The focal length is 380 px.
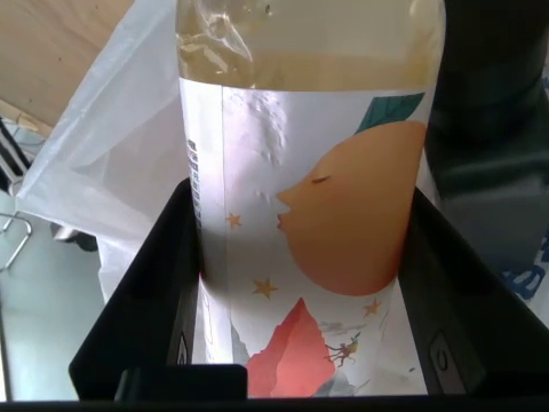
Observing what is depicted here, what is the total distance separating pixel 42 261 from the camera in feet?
8.091

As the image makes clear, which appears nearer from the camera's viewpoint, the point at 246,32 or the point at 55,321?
the point at 246,32

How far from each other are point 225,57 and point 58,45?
48.7cm

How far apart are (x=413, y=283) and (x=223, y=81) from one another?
2.71 inches

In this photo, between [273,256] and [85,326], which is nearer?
[273,256]

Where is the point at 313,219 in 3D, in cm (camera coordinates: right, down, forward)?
(0.9, 0.3, 8.5)

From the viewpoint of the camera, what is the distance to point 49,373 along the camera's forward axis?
75.18 inches

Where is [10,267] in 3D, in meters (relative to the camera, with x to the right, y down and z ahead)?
(-1.957, 0.455, 2.704)

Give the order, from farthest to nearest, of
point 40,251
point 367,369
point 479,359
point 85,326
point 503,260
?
point 40,251
point 85,326
point 503,260
point 367,369
point 479,359

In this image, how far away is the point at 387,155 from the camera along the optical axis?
8.0cm

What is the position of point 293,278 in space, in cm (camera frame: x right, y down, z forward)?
(0.5, 1.8, 9.3)

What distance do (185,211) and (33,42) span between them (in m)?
0.467

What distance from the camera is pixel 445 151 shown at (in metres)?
0.122

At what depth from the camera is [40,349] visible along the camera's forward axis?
205.4cm

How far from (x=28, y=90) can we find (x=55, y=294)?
2.130 m

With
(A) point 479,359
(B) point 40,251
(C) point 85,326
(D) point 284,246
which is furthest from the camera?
(B) point 40,251

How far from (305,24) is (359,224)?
0.044 m

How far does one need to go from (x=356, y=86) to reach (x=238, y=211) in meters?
0.037

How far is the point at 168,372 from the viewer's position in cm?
6.0

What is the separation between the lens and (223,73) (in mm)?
74

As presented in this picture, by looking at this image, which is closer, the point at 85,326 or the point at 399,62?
the point at 399,62

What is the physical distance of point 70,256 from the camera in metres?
2.289

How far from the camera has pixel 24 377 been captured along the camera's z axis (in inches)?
79.96
